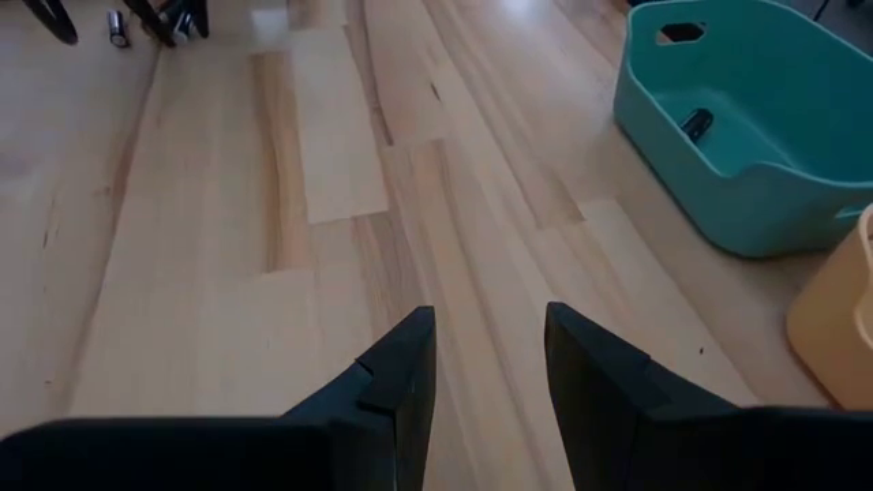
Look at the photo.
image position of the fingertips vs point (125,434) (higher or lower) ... higher
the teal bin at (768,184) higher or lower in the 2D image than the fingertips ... higher
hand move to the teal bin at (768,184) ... 11.9 cm to the right / 1.8 cm up / 7.7 cm forward
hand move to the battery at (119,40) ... 24.8 cm to the left / 8.5 cm up / 26.1 cm forward
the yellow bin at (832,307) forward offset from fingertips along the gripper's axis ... 4.3 cm
